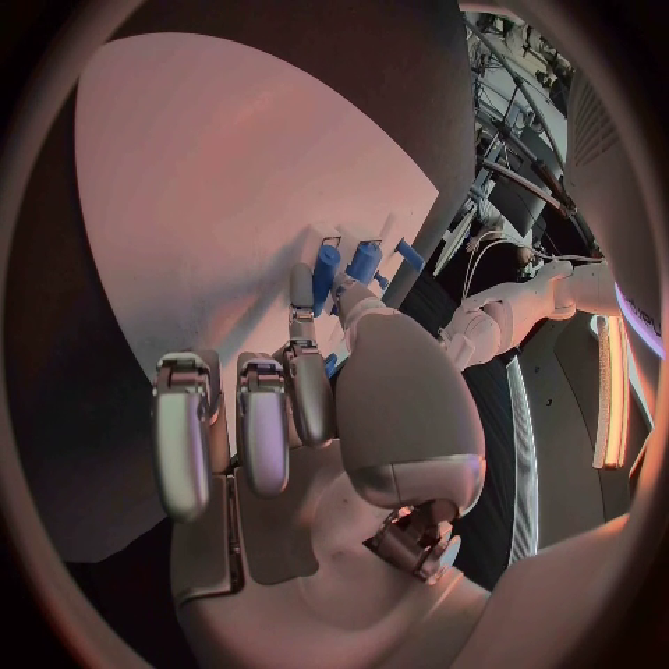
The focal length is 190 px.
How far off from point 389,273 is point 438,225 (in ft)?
0.799

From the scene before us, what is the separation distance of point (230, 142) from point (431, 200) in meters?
0.313

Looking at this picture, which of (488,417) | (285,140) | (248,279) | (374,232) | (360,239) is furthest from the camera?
(488,417)

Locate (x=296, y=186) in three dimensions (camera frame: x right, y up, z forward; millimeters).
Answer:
(-18, 63, 88)

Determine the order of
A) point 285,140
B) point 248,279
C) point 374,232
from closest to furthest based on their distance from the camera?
point 285,140
point 248,279
point 374,232

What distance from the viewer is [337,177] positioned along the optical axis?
4.08 inches

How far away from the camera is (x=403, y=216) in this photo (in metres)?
0.210

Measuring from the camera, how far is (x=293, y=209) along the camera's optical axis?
0.317ft

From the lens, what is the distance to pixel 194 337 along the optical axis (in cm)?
9.4

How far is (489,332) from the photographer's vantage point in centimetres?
27.2

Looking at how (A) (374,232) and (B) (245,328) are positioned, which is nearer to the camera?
(B) (245,328)

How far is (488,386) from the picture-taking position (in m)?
1.530

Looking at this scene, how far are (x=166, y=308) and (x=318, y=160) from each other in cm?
9.9

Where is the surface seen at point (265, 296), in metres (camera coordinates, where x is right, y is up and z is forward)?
(-0.043, 0.020, 0.123)

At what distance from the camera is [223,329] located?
110 mm

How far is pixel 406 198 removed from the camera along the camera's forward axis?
7.32 inches

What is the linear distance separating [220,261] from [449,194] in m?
0.454

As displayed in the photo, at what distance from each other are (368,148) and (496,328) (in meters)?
0.346

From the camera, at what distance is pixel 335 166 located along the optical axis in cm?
9.6

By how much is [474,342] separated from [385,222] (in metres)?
0.257

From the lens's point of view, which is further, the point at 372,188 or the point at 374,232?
the point at 374,232

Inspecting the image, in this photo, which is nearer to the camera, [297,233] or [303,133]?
[303,133]

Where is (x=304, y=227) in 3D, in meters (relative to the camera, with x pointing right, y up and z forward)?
(-0.016, 0.054, 0.111)
